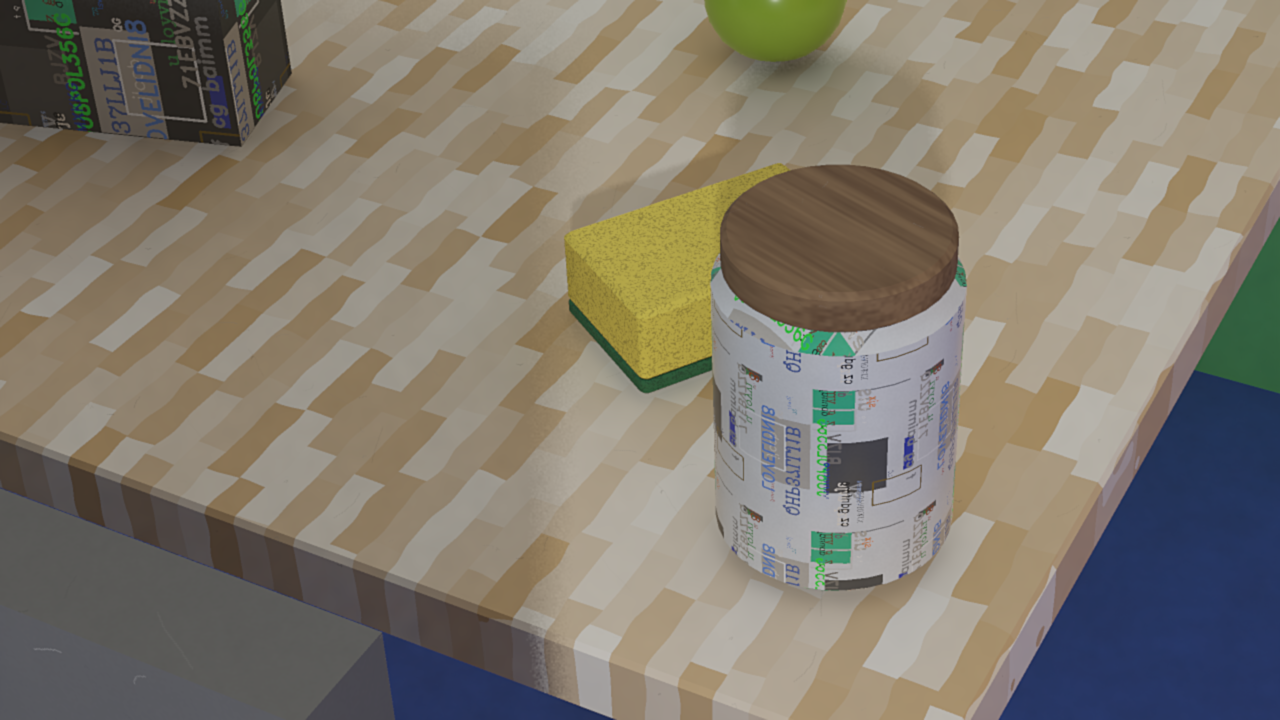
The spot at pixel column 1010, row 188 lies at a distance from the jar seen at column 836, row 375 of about 274 millimeters.
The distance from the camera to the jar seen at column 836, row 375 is 684 millimeters.
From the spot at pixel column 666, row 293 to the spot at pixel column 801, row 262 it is 141 millimeters.
